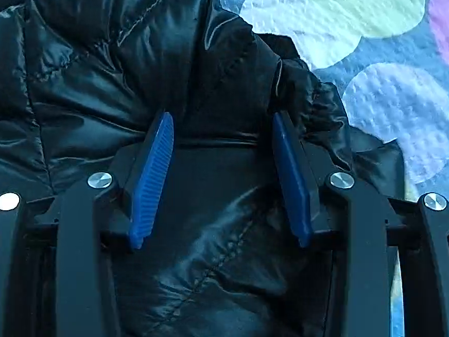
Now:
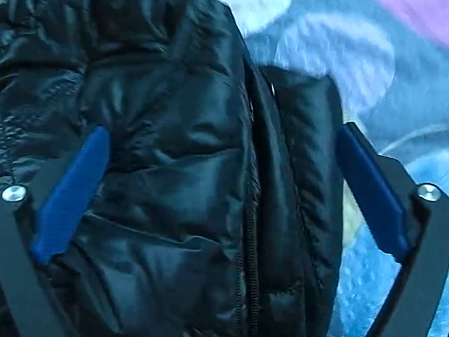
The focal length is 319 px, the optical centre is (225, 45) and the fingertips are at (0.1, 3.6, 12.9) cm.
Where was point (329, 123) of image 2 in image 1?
[393, 195]
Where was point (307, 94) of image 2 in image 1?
[378, 163]
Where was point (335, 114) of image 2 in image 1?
[399, 186]
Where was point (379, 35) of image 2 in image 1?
[445, 102]
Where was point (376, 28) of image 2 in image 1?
[442, 94]
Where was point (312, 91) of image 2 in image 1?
[382, 160]
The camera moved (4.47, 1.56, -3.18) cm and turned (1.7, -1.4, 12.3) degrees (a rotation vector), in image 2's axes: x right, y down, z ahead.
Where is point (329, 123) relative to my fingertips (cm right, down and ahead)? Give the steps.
Match in image 1: (393, 195)
Lens distortion: too large to triangulate
Depth by eye ≈ 14.6 cm
Right of the camera ≈ 5.1 cm
Down from the camera ≈ 3.8 cm
Offset = (right, down, depth) − fingertips = (5.1, 3.8, 14.6) − (0.1, 3.6, 12.9) = (5.0, 0.2, 1.7) cm
Is that point where the fingertips would close? no
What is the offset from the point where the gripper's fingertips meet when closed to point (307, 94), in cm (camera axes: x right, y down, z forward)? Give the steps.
Match in image 1: (378, 163)
Lens distortion: too large to triangulate
Depth by eye ≈ 15.6 cm
Right of the camera = (x − centre x) × depth / focal length = (307 − 225) × 15.6 / 319 = 4.0 cm
Down from the camera = (y − centre y) × depth / focal length = (94 − 45) × 15.6 / 319 = 2.4 cm
Offset = (right, down, depth) − fingertips = (4.0, 2.4, 15.6) − (0.1, 3.6, 12.9) = (3.9, -1.2, 2.7) cm
Is that point where the fingertips would close? no
